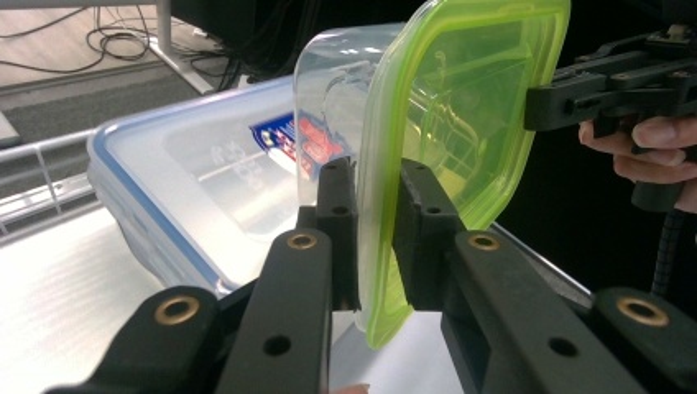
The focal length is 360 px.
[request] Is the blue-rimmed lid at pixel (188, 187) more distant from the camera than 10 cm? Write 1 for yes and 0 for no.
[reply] 1
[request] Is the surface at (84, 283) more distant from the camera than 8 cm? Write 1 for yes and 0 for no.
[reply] 1
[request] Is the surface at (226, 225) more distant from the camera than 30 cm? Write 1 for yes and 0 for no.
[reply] 0
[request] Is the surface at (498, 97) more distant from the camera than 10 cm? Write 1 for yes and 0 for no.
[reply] 1
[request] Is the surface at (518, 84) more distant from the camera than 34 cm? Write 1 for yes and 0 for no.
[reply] 0
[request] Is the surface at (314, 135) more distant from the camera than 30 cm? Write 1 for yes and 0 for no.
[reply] 0
